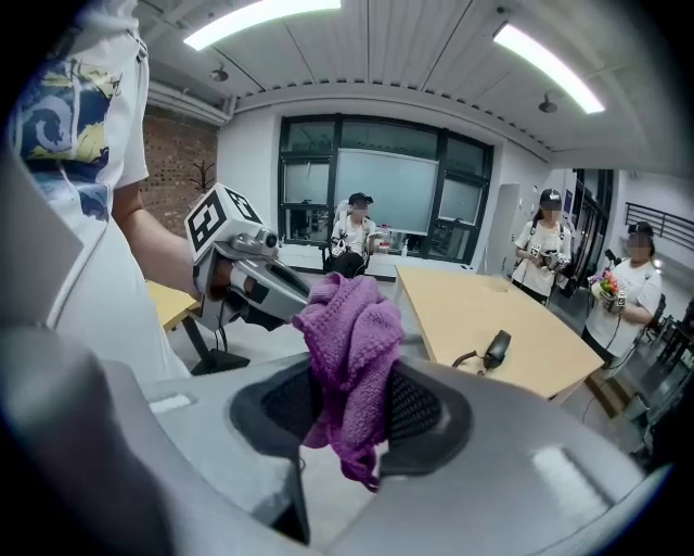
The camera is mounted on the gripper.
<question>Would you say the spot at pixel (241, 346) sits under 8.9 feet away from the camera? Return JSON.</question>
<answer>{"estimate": true}</answer>
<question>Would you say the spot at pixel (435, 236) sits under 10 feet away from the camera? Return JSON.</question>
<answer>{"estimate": true}</answer>
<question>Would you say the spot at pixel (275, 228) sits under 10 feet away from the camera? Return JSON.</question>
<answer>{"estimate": true}</answer>
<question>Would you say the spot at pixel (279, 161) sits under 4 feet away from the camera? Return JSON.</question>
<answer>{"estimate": false}</answer>
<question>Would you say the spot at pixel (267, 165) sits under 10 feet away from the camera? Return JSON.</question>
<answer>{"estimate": true}</answer>
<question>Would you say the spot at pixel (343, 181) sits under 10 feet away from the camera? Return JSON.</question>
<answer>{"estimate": true}</answer>
